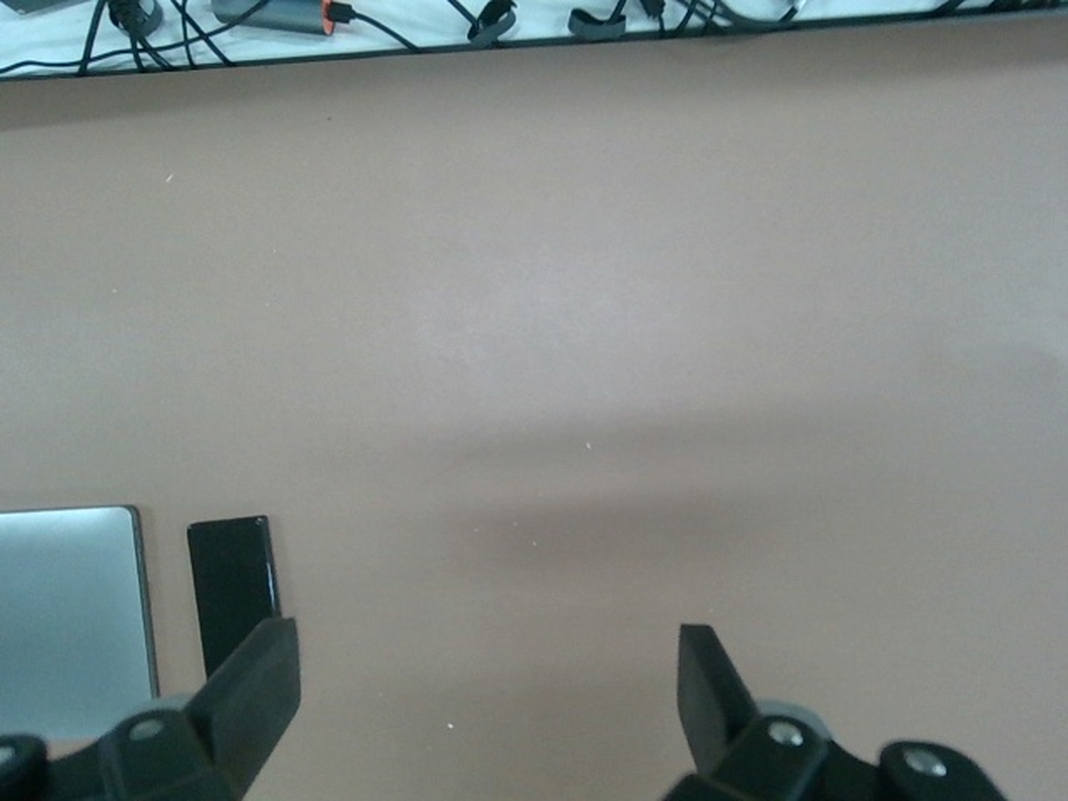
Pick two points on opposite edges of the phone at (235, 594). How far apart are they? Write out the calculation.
Real size ≈ 7.3 cm
Endpoints: (197, 599), (275, 589)
Size in pixels = √((275 - 197)² + (599 - 589)²) = 79 px
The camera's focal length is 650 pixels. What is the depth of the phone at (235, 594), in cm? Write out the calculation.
Distance = focal length × real size / size in pixels = 650 × 7.3 / 79 = 60.1 cm
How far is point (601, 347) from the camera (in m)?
0.556
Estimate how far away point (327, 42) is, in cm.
54.3
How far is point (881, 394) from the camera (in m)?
0.549
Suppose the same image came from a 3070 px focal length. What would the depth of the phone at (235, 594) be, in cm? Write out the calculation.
Distance = focal length × real size / size in pixels = 3070 × 7.3 / 79 = 283.7 cm
